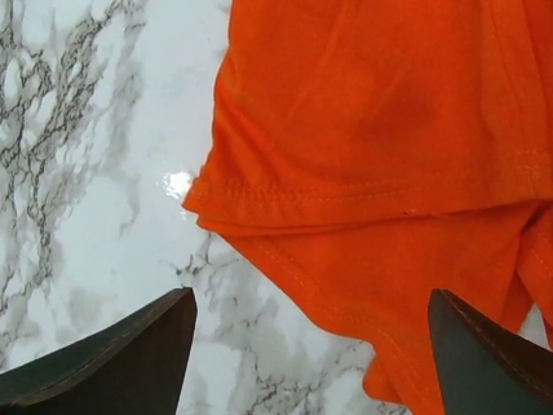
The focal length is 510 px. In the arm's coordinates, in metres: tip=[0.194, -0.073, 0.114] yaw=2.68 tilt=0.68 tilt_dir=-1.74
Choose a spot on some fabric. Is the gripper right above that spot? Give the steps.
Fabric: pixel (489, 111)
Going straight down, the gripper lands at: (365, 233)
Offset right in the image ≈ 0.052 m
Offset up in the image ≈ 0.056 m
Image right, in the arm's axes = (cos(yaw), sin(yaw)) = (cos(2.68), sin(2.68)) = (-0.895, 0.445)
Image up, in the arm's axes = (-sin(yaw), cos(yaw)) = (-0.445, -0.895)
Move = offset right × image right + offset up × image up = 0.052 × (-0.895, 0.445) + 0.056 × (-0.445, -0.895) = (-0.071, -0.027) m
Goal = tip + move = (0.194, -0.073) + (-0.071, -0.027) = (0.123, -0.100) m
Distance to move = √((-0.071)² + (-0.027)²) = 0.076 m
Lined up (within 0.02 m)? 0.076 ≥ 0.02, so no
